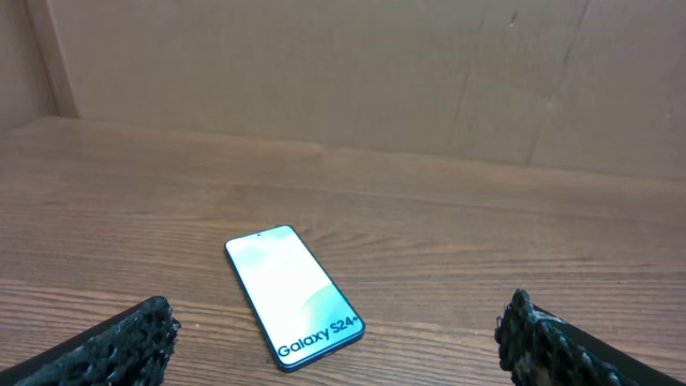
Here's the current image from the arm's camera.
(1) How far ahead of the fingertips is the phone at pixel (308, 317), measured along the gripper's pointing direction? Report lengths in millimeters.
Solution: 140 millimeters
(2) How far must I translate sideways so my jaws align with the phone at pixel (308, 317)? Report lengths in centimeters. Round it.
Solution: left: 3 centimeters
